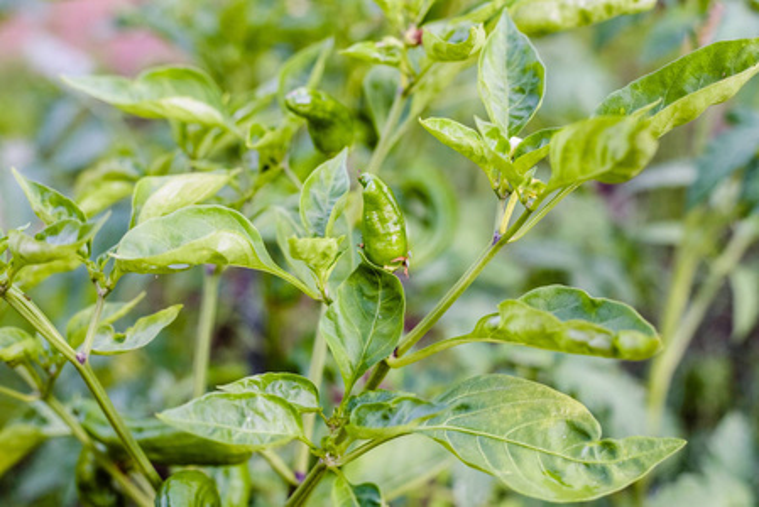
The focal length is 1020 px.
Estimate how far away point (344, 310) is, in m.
0.36
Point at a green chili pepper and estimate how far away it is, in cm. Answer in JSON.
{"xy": [382, 225], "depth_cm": 35.2}
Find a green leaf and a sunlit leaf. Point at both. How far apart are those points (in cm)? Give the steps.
Green leaf: at (538, 440), depth ≈ 33.7 cm
Sunlit leaf: at (281, 389), depth ≈ 35.5 cm
Offset in the image plane ≈ 8.8 cm
Depth offset = 35.5 − 33.7 = 1.8 cm
Distance = √(offset in the image plane² + depth offset²) = √(8.8² + 1.8²) = 9.0 cm
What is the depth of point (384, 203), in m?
0.35
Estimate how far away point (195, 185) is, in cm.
39.2
